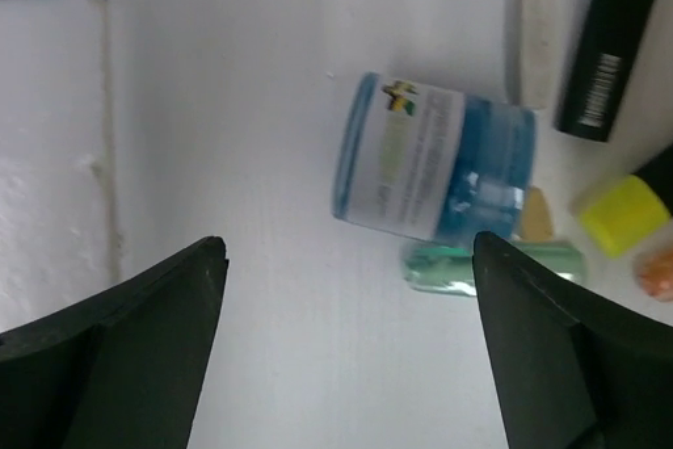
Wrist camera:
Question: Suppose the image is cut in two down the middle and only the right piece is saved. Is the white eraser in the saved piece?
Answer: yes

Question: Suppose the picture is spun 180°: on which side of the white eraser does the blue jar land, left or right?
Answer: right

